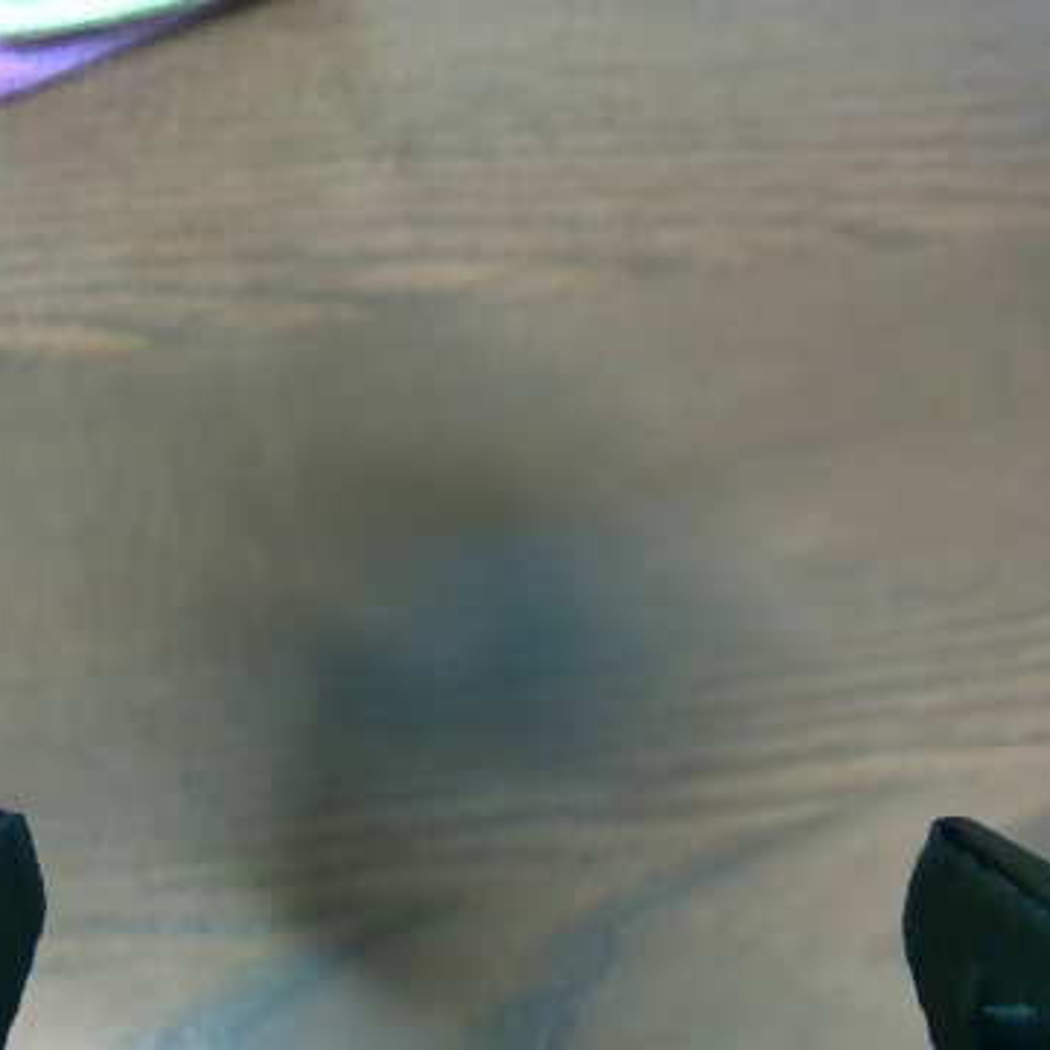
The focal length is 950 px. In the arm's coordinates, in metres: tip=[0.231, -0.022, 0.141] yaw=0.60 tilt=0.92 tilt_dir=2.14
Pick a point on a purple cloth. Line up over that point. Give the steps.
Purple cloth: pixel (1, 71)
Going straight down, the gripper lands at: (432, 940)
Offset right in the picture: about -0.160 m
Offset up in the picture: about 0.279 m
Picture right, in the arm's axes = (cos(yaw), sin(yaw)) = (cos(0.60), sin(0.60)) = (0.825, 0.565)
Picture up, in the arm's axes = (-sin(yaw), cos(yaw)) = (-0.565, 0.825)
Move = offset right * picture right + offset up * picture up = -0.160 * (0.825, 0.565) + 0.279 * (-0.565, 0.825) = (-0.290, 0.140) m
New position = tip + move = (0.231, -0.022) + (-0.290, 0.140) = (-0.059, 0.118) m
Distance to move = sqrt((-0.290)^2 + 0.140^2) = 0.322 m
Lined up already (within 0.02 m)? 0.322 >= 0.02, so no
